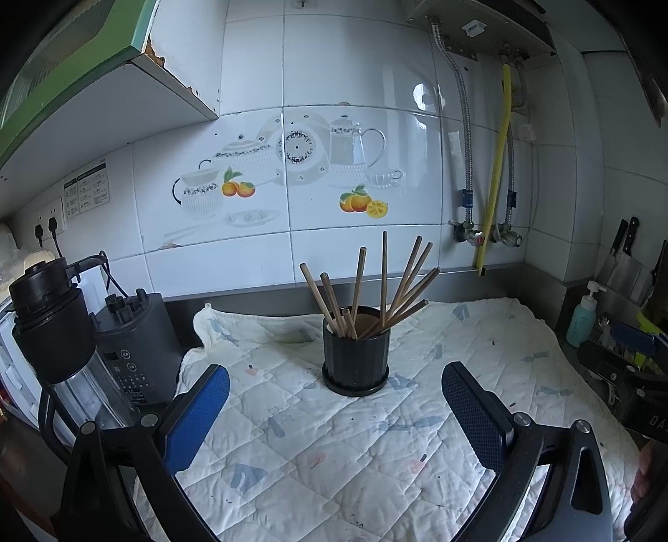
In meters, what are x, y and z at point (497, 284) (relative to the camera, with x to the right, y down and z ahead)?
(0.442, -0.015, 0.596)

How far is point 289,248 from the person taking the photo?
50.2 cm

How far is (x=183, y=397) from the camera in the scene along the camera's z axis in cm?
8.0

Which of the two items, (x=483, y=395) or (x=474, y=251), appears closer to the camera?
(x=483, y=395)

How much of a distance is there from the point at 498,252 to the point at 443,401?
1.490 ft

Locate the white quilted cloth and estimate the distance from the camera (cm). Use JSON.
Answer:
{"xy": [318, 455], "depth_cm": 28.3}

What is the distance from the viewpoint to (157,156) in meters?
0.37

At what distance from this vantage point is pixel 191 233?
0.45 m

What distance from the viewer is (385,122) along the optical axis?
16.86 inches

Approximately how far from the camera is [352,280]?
1.760 ft

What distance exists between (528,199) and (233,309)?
2.695 ft

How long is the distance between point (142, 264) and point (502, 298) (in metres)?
0.90

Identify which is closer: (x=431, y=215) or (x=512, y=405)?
(x=512, y=405)

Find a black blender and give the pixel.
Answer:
(55, 334)

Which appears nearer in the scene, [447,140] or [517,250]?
[447,140]

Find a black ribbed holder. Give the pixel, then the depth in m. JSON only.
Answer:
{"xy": [355, 359], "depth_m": 0.360}

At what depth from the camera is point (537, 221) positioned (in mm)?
539

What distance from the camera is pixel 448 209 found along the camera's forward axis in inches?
20.56

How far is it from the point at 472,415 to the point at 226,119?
540 millimetres

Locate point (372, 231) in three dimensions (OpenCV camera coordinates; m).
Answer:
(0.078, -0.121, 0.516)
